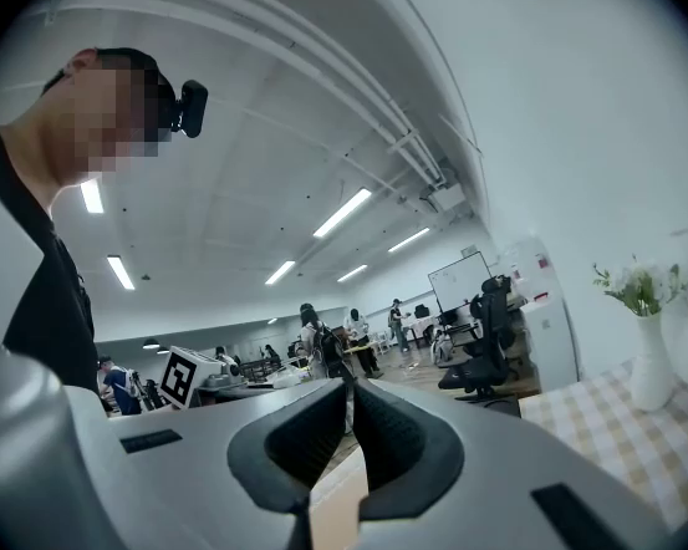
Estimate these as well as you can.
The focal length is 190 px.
> The spot at pixel [348, 260]: more than 3 m from the lens or not? (yes/no)
Yes.
> The spot at pixel [397, 265]: more than 8 m from the lens or not? (yes/no)
No.
> The spot at pixel [465, 225]: more than 10 m from the lens or not? (yes/no)
No.
